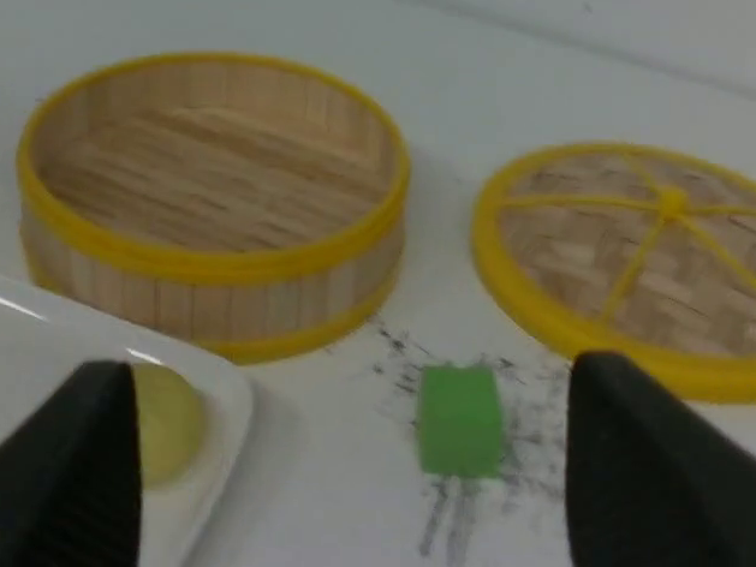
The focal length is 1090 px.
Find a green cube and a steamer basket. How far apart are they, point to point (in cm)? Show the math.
Green cube: at (463, 445), depth ≈ 49.8 cm
Steamer basket: at (213, 162), depth ≈ 67.1 cm
Gap across the image ≈ 18.2 cm
Depth gap = 67.1 - 49.8 = 17.3 cm
Straight-line distance = √(gap across the image² + depth gap²) = √(18.2² + 17.3²) = 25.1 cm
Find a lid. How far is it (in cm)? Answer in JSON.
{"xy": [650, 258], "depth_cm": 60.5}
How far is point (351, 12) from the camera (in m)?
0.933
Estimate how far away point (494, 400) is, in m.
0.500
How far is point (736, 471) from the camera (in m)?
0.089
